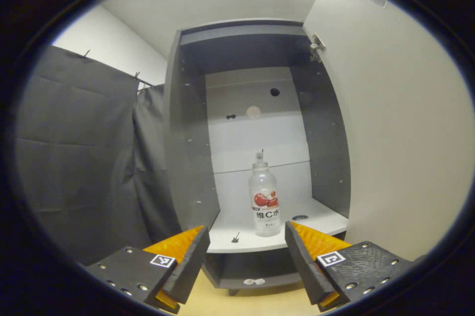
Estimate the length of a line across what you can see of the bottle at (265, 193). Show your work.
Actual size ≈ 5.9 cm
Edge pixels: (250, 195), (276, 192)
Apparent size = √((276 - 250)² + (195 - 192)²) = 26 px
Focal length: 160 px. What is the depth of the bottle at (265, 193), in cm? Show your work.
Depth = focal length · actual size / apparent size = 160 · 5.9 / 26 = 36.3 cm
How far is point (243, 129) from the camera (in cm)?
57.1
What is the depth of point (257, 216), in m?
0.328
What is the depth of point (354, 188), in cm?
27.0
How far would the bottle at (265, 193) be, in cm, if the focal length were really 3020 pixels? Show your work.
Depth = focal length · actual size / apparent size = 3020 · 5.9 / 26 = 685.3 cm
